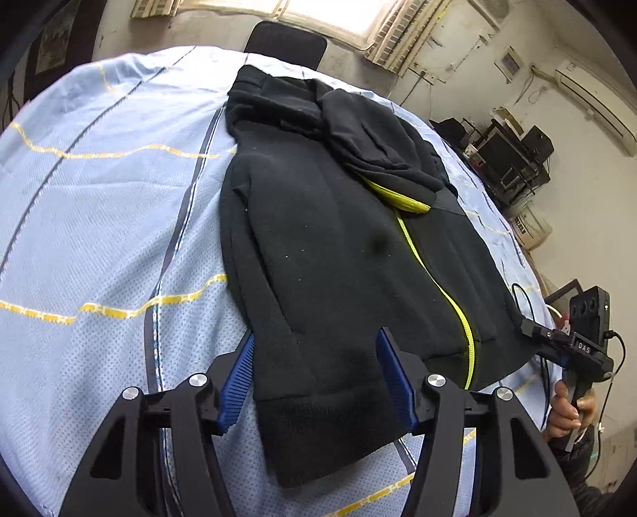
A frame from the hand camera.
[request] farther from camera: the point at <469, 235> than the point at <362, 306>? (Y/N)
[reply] Y
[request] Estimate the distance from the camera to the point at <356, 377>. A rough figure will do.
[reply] 0.12 meters
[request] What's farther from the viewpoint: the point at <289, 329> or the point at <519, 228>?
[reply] the point at <519, 228>
